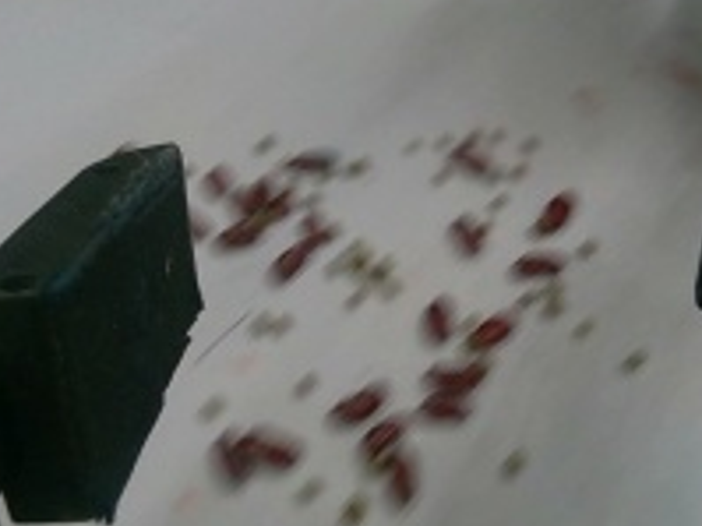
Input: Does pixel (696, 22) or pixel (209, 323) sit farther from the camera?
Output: Pixel (696, 22).
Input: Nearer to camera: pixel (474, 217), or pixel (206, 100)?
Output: Pixel (474, 217).
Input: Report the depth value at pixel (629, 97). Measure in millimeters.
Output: 297mm.
